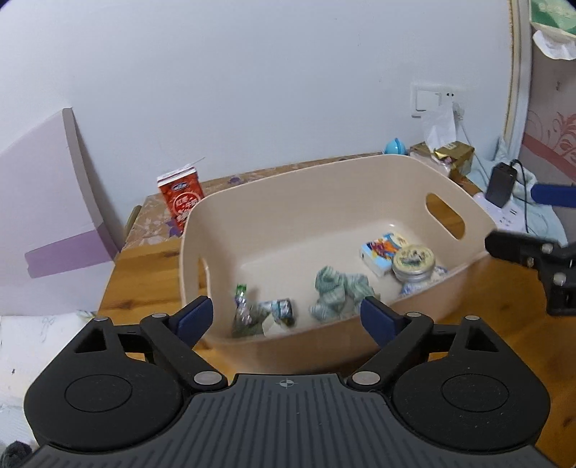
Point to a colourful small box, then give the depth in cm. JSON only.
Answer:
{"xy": [382, 252], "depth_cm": 32.6}

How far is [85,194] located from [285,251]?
1.570 feet

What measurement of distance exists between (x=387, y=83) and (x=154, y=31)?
20.01 inches

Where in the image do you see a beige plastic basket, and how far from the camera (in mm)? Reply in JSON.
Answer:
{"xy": [364, 173], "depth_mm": 340}

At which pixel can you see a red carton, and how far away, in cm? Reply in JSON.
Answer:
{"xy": [181, 202], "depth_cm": 35.2}

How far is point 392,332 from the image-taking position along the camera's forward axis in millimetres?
100

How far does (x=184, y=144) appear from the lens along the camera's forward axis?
0.531 meters

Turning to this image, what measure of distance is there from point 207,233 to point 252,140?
319 millimetres

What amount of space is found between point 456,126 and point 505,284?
0.489 m

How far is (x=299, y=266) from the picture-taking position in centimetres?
35.8

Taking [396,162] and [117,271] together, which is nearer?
[396,162]

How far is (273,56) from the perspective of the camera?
445 mm

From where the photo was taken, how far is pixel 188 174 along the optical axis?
337 mm

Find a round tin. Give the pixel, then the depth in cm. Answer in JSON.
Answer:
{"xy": [413, 263], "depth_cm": 28.3}

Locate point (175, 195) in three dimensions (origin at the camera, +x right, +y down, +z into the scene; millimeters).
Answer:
(-153, -57, 343)

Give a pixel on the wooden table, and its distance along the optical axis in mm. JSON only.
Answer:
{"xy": [144, 263], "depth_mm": 408}

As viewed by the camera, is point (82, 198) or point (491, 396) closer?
point (491, 396)

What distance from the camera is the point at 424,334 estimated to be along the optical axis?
0.266ft

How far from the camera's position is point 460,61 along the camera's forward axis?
1.524ft

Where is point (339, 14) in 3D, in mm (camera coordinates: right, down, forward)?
(103, -449, 397)

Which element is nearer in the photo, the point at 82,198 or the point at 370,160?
the point at 370,160

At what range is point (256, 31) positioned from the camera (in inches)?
16.03

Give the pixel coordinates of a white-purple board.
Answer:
(43,202)
